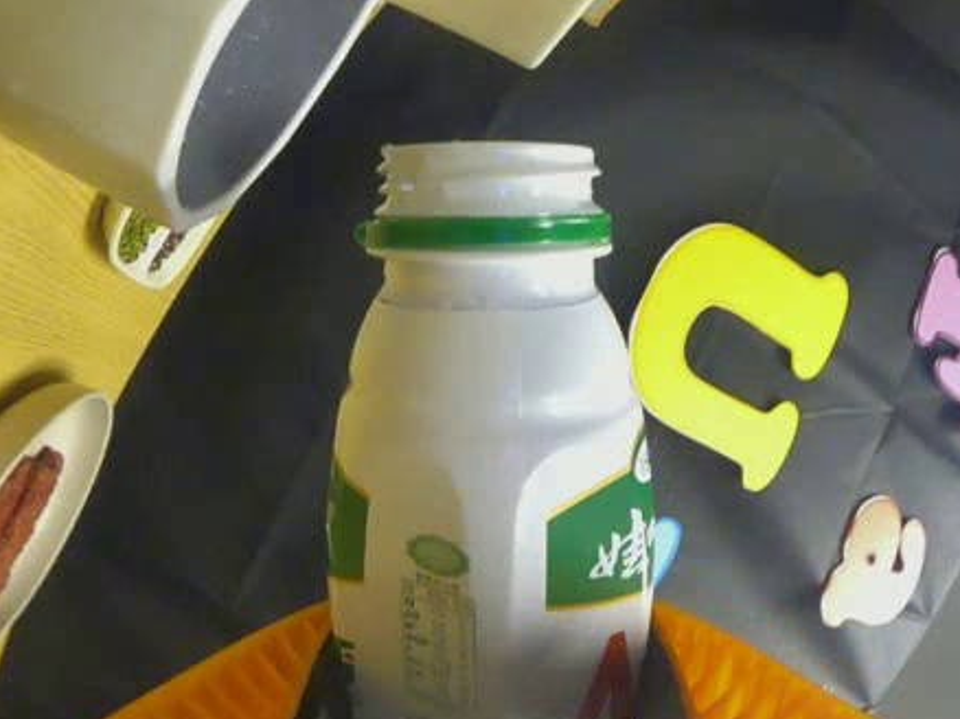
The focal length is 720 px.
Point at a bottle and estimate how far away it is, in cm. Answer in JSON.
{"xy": [492, 468], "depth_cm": 9.3}
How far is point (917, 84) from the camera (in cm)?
109.7
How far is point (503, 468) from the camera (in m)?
0.093
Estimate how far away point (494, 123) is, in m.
0.829
